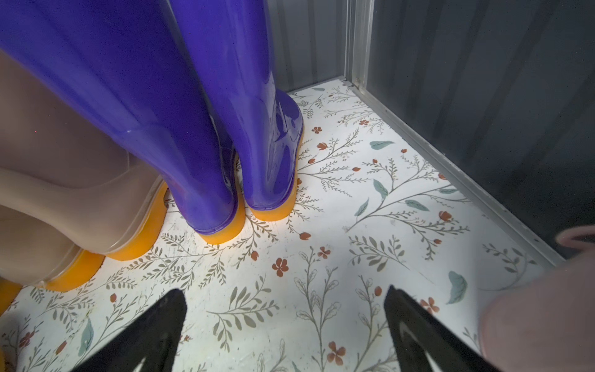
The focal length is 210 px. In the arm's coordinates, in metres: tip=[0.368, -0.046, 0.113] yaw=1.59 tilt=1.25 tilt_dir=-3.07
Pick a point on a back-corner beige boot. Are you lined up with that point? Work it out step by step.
Back-corner beige boot: at (73, 180)
Where the gripper would land if lowered vertically: (308, 346)
Error right in the image ~ -0.191 m
Error up in the image ~ 0.097 m
Image right, in the arm's axes = (cos(yaw), sin(yaw)) = (cos(1.59), sin(1.59)) = (-0.019, 1.000)
Image up, in the arm's axes = (-sin(yaw), cos(yaw)) = (-1.000, -0.019)
Move = error right * image right + error up * image up = -0.191 * (-0.019, 1.000) + 0.097 * (-1.000, -0.019) = (-0.093, -0.193) m
New position = tip + move = (0.368, -0.046) + (-0.093, -0.193) = (0.275, -0.239) m
Distance to move = sqrt((-0.093)**2 + (-0.193)**2) = 0.214 m
Lined up (within 0.02 m)? 0.214 >= 0.02, so no
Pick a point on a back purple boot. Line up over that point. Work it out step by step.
Back purple boot: at (224, 27)
Where the gripper would land if lowered vertically: (308, 346)
Error right in the image ~ -0.017 m
Error up in the image ~ 0.084 m
Image right, in the arm's axes = (cos(yaw), sin(yaw)) = (cos(1.59), sin(1.59)) = (-0.019, 1.000)
Image up, in the arm's axes = (-sin(yaw), cos(yaw)) = (-1.000, -0.019)
Move = error right * image right + error up * image up = -0.017 * (-0.019, 1.000) + 0.084 * (-1.000, -0.019) = (-0.084, -0.019) m
New position = tip + move = (0.368, -0.046) + (-0.084, -0.019) = (0.284, -0.065) m
Distance to move = sqrt((-0.084)**2 + (-0.019)**2) = 0.086 m
Lined up before the move (within 0.02 m)? 0.086 >= 0.02, so no
